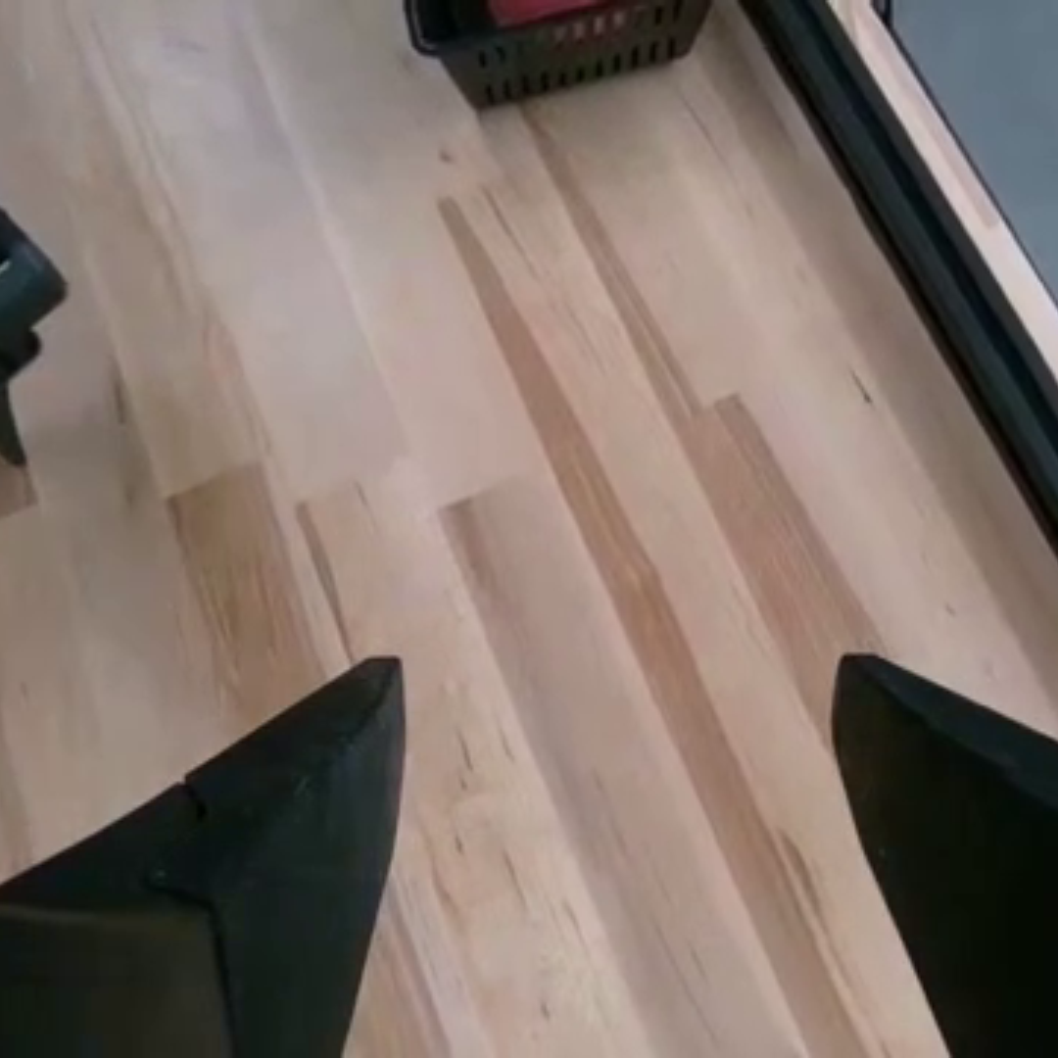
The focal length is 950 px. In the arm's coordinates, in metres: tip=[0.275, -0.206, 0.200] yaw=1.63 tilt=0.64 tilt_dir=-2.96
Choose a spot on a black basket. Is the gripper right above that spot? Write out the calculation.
Black basket: at (556, 54)
Where the gripper would land: (634, 761)
Error right in the image ≈ -0.022 m
Error up in the image ≈ 0.244 m
Image right, in the arm's axes = (cos(yaw), sin(yaw)) = (cos(1.63), sin(1.63)) = (-0.059, 0.998)
Image up, in the arm's axes = (-sin(yaw), cos(yaw)) = (-0.998, -0.059)
Move = error right × image right + error up × image up = -0.022 × (-0.059, 0.998) + 0.244 × (-0.998, -0.059) = (-0.242, -0.036) m
Goal = tip + move = (0.275, -0.206) + (-0.242, -0.036) = (0.033, -0.242) m
Distance to move = √((-0.242)² + (-0.036)²) = 0.245 m
Lined up (within 0.02 m)? 0.245 ≥ 0.02, so no
